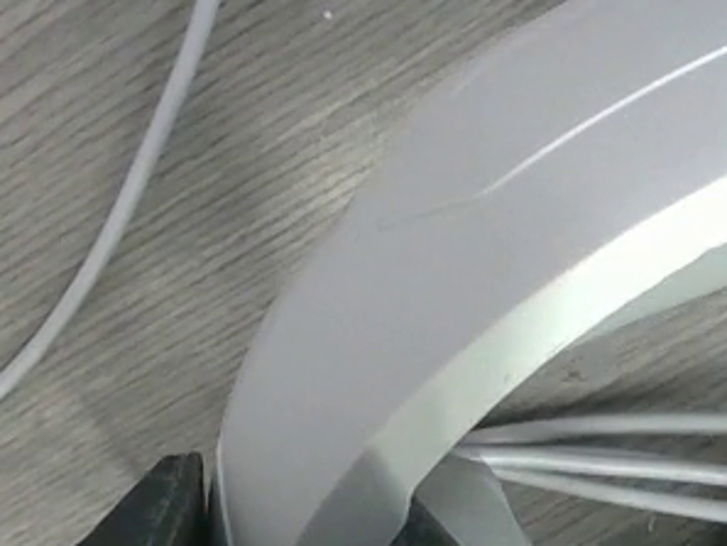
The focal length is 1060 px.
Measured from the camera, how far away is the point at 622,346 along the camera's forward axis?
0.214 metres

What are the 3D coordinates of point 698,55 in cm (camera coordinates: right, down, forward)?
(3.0, -1.9, 9.8)

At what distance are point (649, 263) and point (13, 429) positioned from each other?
0.476 ft

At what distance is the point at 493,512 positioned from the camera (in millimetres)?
210

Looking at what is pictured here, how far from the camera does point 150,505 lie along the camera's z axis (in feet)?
0.397

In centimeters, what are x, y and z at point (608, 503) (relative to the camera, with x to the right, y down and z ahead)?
(5.1, 4.9, 22.5)

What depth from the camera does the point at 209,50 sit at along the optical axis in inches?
7.29

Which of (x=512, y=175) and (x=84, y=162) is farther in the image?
(x=84, y=162)

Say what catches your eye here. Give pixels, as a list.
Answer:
- loose white cord [82,290]

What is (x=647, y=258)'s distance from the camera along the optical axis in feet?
0.299

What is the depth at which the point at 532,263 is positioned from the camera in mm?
95

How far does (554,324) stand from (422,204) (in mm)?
23

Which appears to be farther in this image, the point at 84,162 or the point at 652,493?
the point at 652,493

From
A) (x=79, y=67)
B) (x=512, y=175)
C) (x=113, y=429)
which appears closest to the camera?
(x=512, y=175)

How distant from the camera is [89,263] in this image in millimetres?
188

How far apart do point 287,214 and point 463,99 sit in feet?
0.267

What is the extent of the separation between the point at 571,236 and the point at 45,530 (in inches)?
5.89

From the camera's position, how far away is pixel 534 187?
0.325 ft
